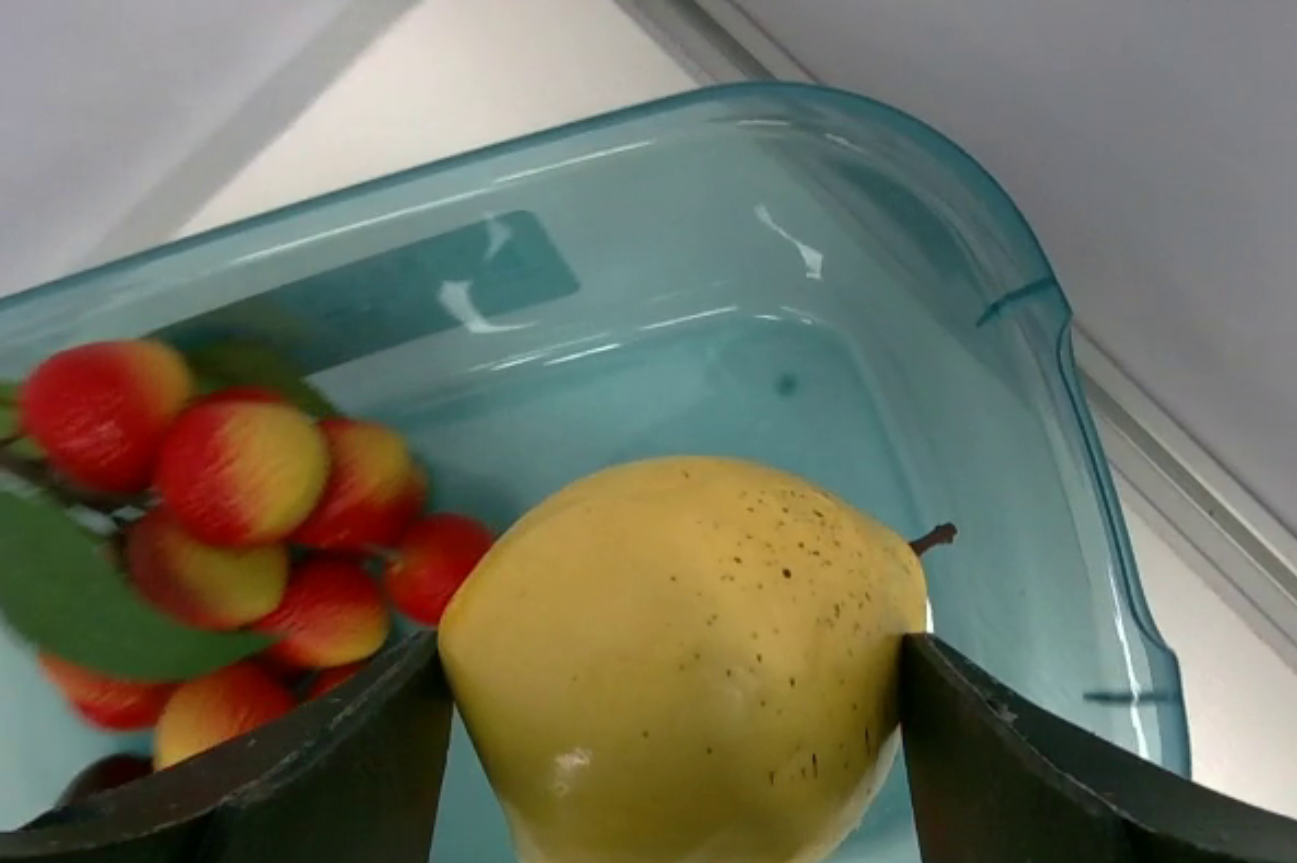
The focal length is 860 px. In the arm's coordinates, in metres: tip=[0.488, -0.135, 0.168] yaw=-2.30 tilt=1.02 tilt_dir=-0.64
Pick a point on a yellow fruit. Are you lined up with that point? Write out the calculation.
Yellow fruit: at (691, 669)
Going straight down, the gripper lands at: (679, 649)
Offset right in the picture ≈ 0.008 m
Offset up in the picture ≈ -0.003 m
Picture right, in the arm's axes = (cos(yaw), sin(yaw)) = (cos(-2.30), sin(-2.30)) = (-0.666, -0.746)
Picture up, in the arm's axes = (-sin(yaw), cos(yaw)) = (0.746, -0.666)
Move = offset right × picture right + offset up × picture up = 0.008 × (-0.666, -0.746) + (-0.003) × (0.746, -0.666) = (-0.008, -0.004) m
New position = tip + move = (0.488, -0.135) + (-0.008, -0.004) = (0.480, -0.139) m
Length of the move = √((-0.008)² + (-0.004)²) = 0.009 m
Lined up (within 0.02 m)? 0.009 < 0.02, so yes
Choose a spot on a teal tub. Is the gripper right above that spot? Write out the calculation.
Teal tub: at (1030, 439)
Going straight down, the gripper lands at: (679, 649)
Offset right in the picture ≈ 0.077 m
Offset up in the picture ≈ 0.053 m
Picture right, in the arm's axes = (cos(yaw), sin(yaw)) = (cos(-2.30), sin(-2.30)) = (-0.666, -0.746)
Picture up, in the arm's axes = (-sin(yaw), cos(yaw)) = (0.746, -0.666)
Move = offset right × picture right + offset up × picture up = 0.077 × (-0.666, -0.746) + 0.053 × (0.746, -0.666) = (-0.012, -0.093) m
New position = tip + move = (0.488, -0.135) + (-0.012, -0.093) = (0.476, -0.228) m
Length of the move = √((-0.012)² + (-0.093)²) = 0.094 m
Lined up (within 0.02 m)? 0.094 ≥ 0.02, so no
